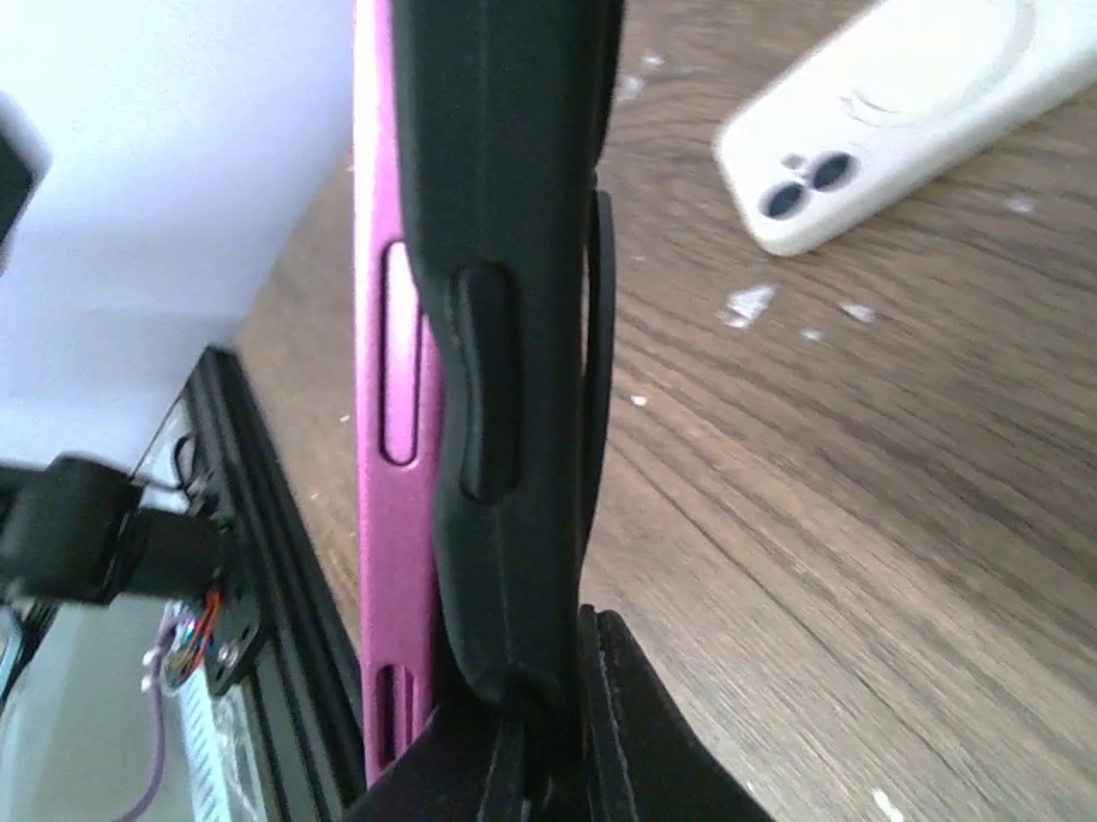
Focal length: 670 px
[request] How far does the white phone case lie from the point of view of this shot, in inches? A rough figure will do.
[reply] 9 inches
